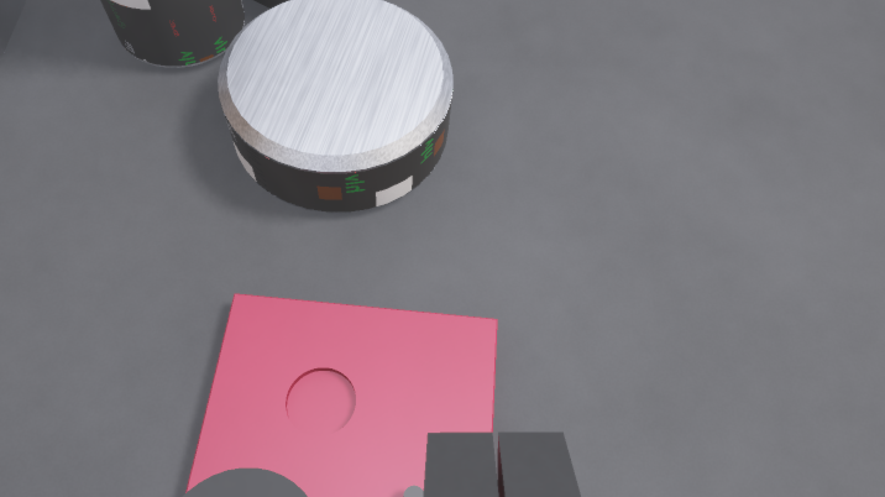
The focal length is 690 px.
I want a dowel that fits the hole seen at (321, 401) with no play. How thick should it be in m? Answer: 0.022m
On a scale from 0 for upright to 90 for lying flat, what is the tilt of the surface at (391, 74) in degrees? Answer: 90 deg
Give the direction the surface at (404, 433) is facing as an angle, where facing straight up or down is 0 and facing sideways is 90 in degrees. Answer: 0 deg
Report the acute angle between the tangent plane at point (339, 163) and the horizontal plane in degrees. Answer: 45 deg
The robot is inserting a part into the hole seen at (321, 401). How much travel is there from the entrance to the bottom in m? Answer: 0.003m
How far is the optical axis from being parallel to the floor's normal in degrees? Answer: 28 deg
